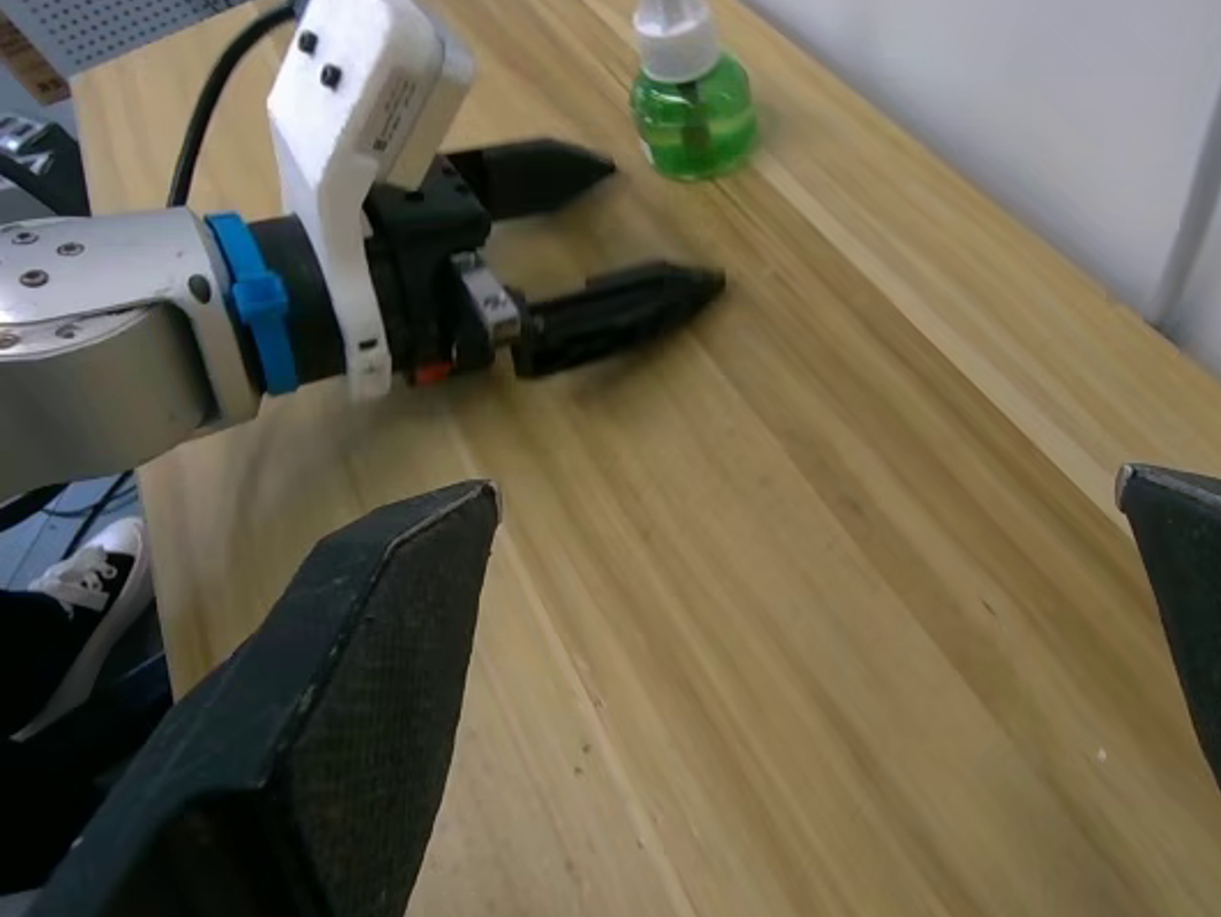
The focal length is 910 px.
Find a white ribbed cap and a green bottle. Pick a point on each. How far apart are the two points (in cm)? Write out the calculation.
White ribbed cap: at (673, 19), depth: about 31.3 cm
Green bottle: at (694, 111), depth: about 33.1 cm
Offset in the image plane: about 2.7 cm
Depth offset = 33.1 - 31.3 = 1.8 cm
Straight-line distance = sqrt(offset in the image plane^2 + depth offset^2) = sqrt(2.7^2 + 1.8^2) = 3.2 cm
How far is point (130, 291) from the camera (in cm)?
22.7
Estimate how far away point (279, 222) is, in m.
0.26
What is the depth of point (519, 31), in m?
0.43
